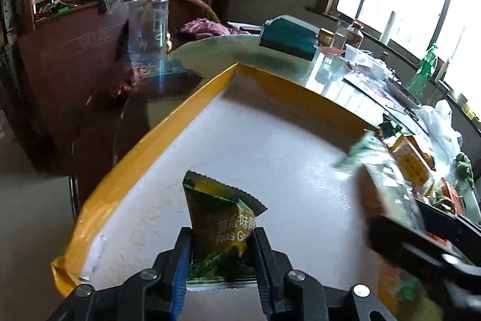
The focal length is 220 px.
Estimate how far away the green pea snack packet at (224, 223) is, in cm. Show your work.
True size ≈ 5.7 cm
Edges: (223, 183), (228, 287)
Apparent size = sqrt((228 - 223)^2 + (287 - 183)^2) = 104 px
Depth = focal length * true size / apparent size = 220 * 5.7 / 104 = 12.1 cm
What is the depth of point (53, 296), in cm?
67.2
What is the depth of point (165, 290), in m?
0.073
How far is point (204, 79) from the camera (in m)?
0.340
